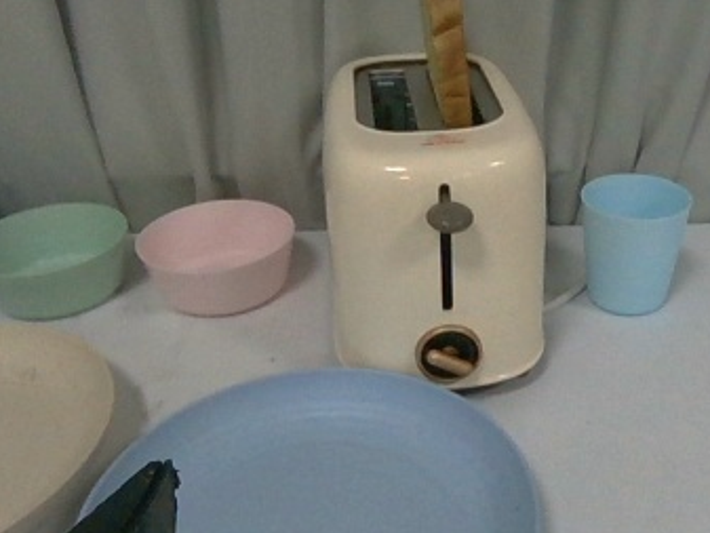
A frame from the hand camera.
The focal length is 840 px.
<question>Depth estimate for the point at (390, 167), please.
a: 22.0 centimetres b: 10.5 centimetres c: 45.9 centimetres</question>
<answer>c</answer>
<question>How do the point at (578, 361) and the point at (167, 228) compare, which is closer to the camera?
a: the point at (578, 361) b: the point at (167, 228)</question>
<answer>a</answer>
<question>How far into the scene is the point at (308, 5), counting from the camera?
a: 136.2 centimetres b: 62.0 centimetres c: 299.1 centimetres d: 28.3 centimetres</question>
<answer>b</answer>
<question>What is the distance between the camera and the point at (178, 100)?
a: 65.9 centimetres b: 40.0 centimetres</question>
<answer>a</answer>
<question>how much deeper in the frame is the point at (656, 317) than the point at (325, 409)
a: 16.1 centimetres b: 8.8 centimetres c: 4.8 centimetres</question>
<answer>b</answer>
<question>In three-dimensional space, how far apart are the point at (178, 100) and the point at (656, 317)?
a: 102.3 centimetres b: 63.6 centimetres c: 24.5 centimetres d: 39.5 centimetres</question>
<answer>d</answer>
